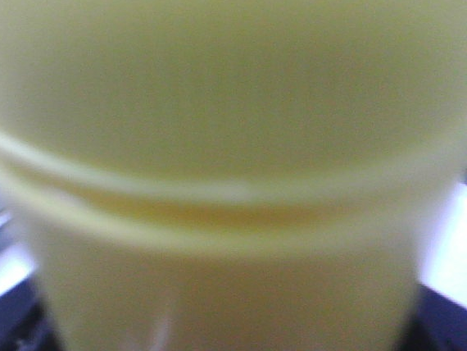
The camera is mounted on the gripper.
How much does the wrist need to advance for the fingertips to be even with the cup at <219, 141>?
1.4 in
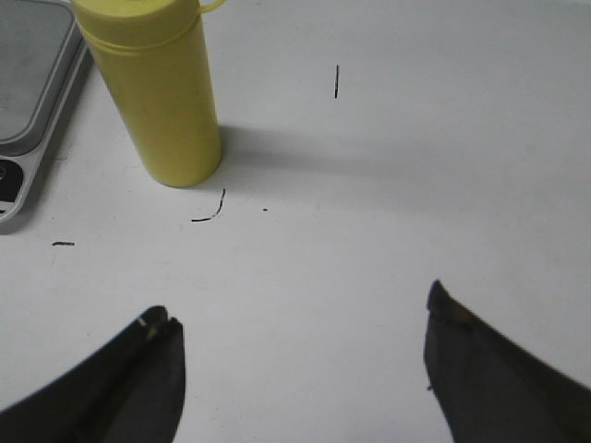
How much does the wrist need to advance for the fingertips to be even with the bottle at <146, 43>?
5.7 in
